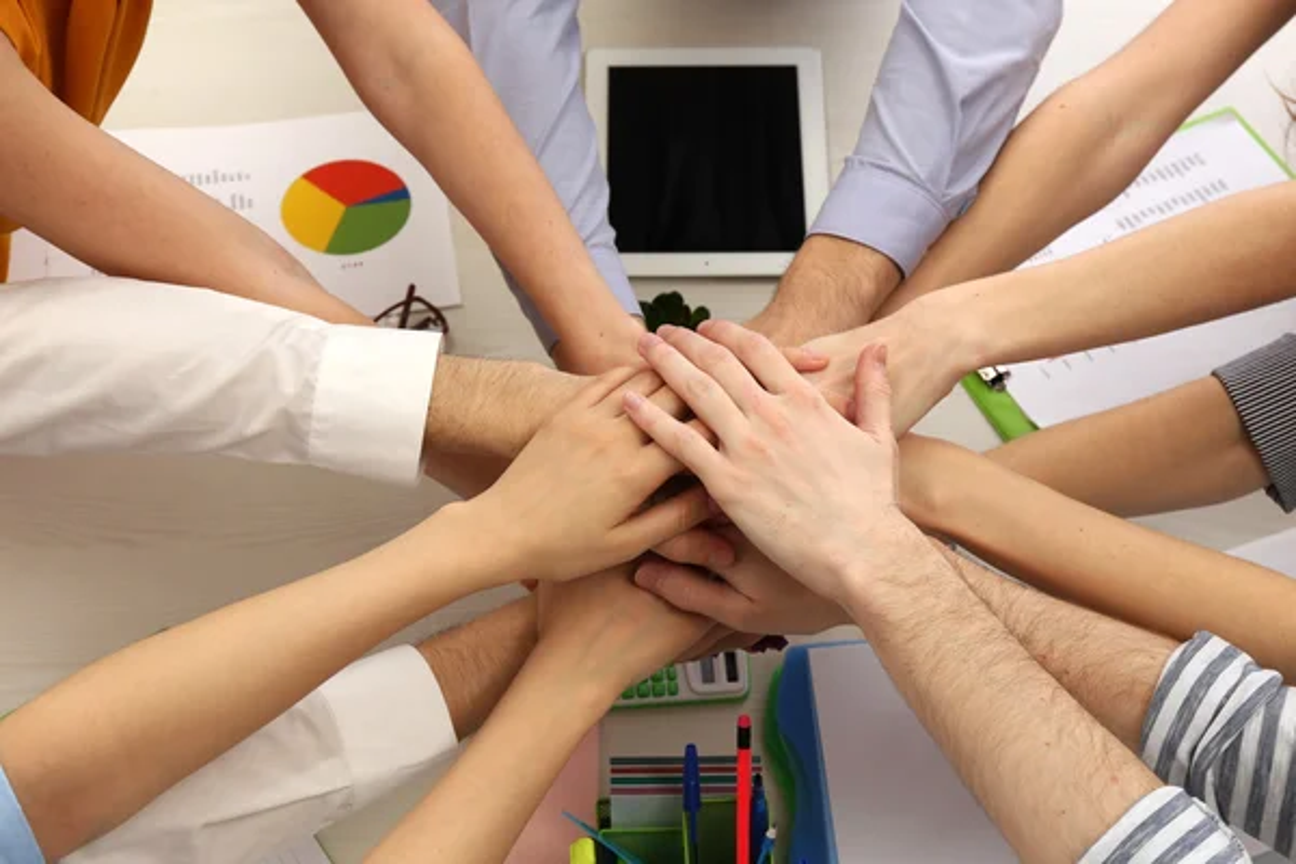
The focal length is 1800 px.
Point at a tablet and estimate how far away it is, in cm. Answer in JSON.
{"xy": [709, 156], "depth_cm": 131.0}
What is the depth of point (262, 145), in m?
1.336
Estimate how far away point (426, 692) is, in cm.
101.3
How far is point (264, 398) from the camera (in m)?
1.042
